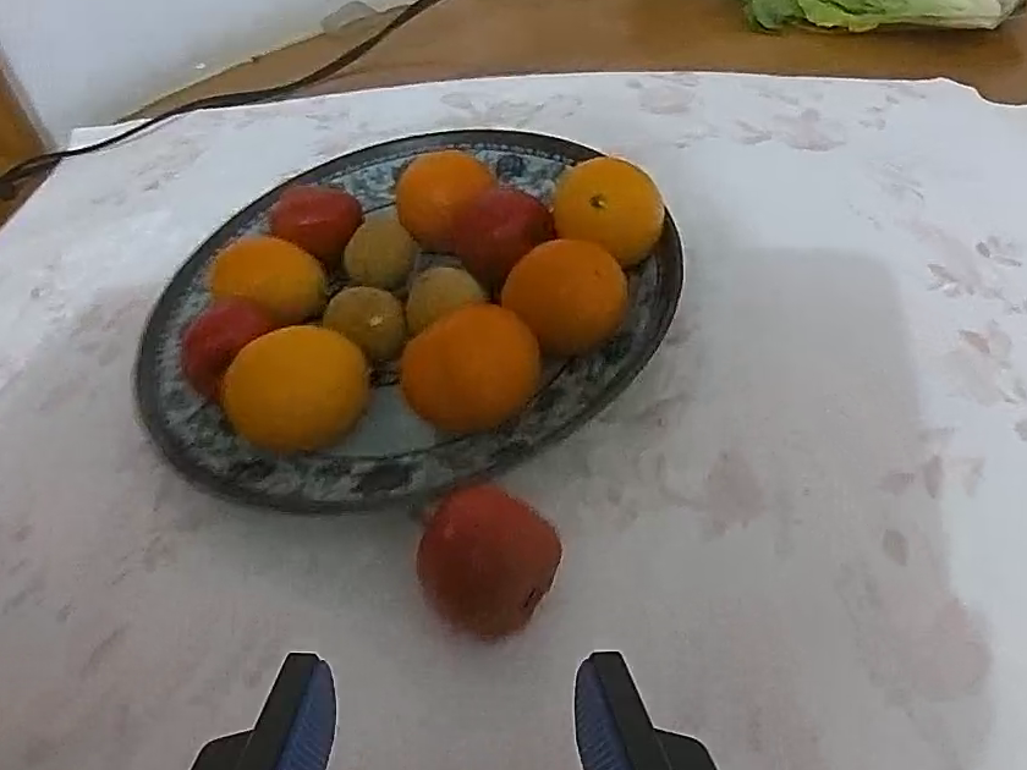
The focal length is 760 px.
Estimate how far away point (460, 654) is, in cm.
17.0
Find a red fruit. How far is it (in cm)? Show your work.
Position in the image: (488, 555)
Edge pixels: (446, 620), (522, 501)
Span in the image = √((522 − 446)² + (620 − 501)²) = 141 px
Physical span ≈ 3.0 cm
Distance = focal length × physical span ÷ span in the image = 760 × 3.0 ÷ 141 = 16.2 cm
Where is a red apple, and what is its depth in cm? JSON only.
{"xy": [318, 219], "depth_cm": 23.8}
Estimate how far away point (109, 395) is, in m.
0.255
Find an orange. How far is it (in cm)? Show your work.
Position in the image: (467, 379)
Edge pixels: (416, 412), (528, 327)
Span in the image = √((528 − 416)² + (412 − 327)²) = 141 px
Physical span ≈ 3.5 cm
Distance = focal length × physical span ÷ span in the image = 760 × 3.5 ÷ 141 = 18.9 cm
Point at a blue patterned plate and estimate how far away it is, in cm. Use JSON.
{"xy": [393, 461], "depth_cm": 20.0}
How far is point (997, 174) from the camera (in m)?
0.224
